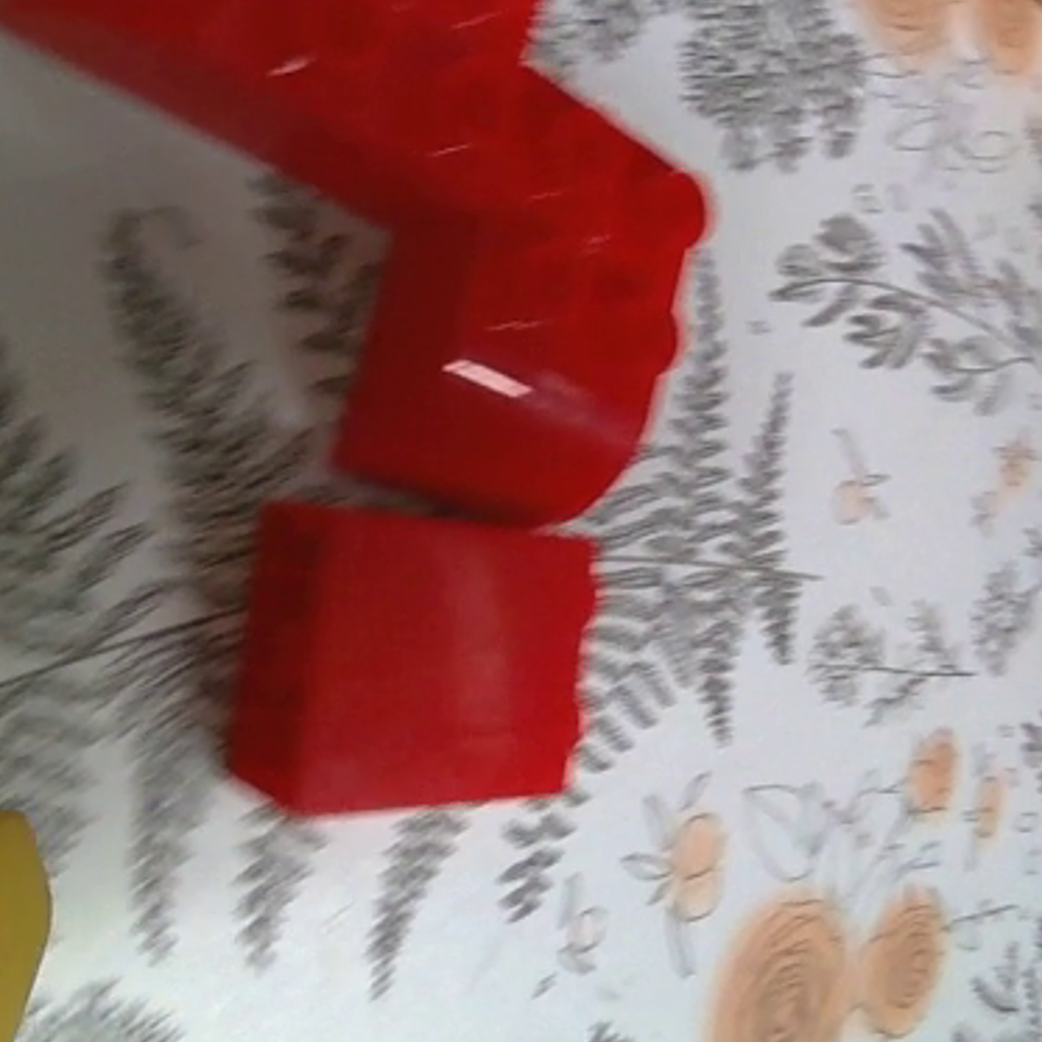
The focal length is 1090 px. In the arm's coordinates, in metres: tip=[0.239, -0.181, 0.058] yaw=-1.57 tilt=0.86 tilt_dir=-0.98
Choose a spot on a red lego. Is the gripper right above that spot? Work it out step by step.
Red lego: at (412, 660)
Spot straight below the gripper: (387, 778)
Error right in the image ≈ 0.003 m
Error up in the image ≈ 0.012 m
Image right, in the arm's axes = (cos(yaw), sin(yaw)) = (cos(-1.57), sin(-1.57)) = (0.001, -1.000)
Image up, in the arm's axes = (-sin(yaw), cos(yaw)) = (1.000, 0.001)
Move = error right * image right + error up * image up = 0.003 * (0.001, -1.000) + 0.012 * (1.000, 0.001) = (0.012, -0.003) m
New position = tip + move = (0.239, -0.181) + (0.012, -0.003) = (0.251, -0.184) m
Length of the move = sqrt(0.012^2 + (-0.003)^2) = 0.012 m
Lined up (within 0.02 m)? 0.012 < 0.02, so yes
